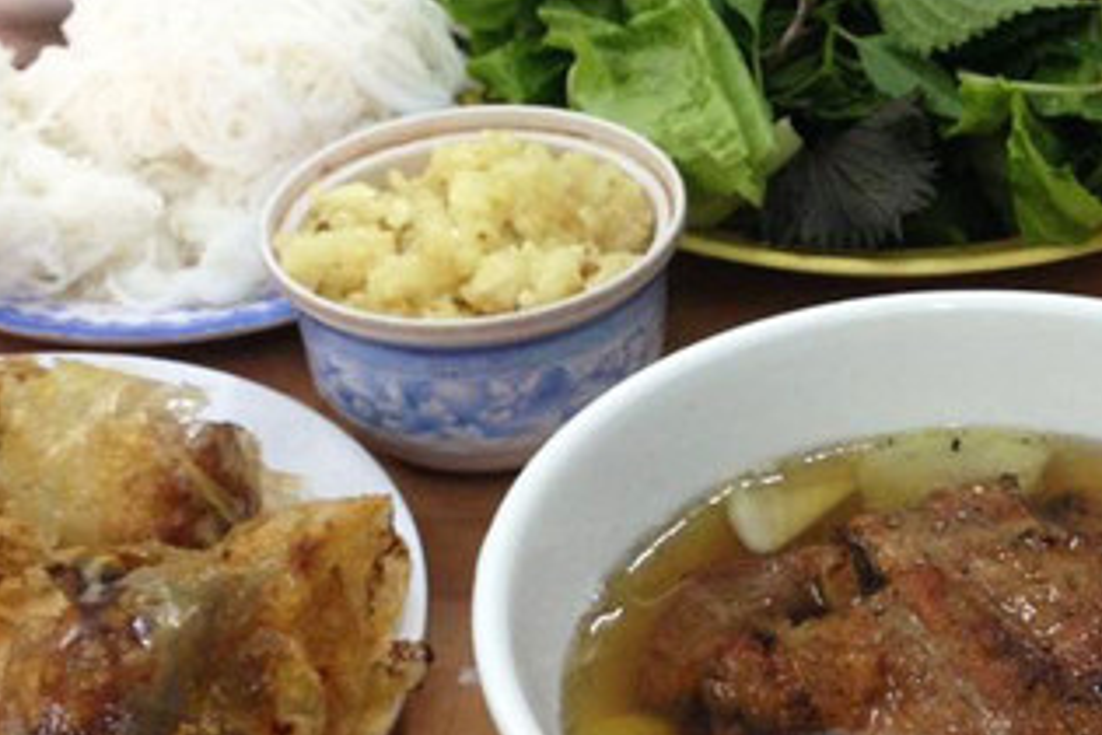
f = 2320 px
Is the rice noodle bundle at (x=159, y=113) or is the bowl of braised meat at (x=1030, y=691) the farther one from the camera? The rice noodle bundle.
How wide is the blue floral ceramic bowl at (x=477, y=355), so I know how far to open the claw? 7.8 cm.
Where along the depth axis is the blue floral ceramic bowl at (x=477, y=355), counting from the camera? 44.3 cm.
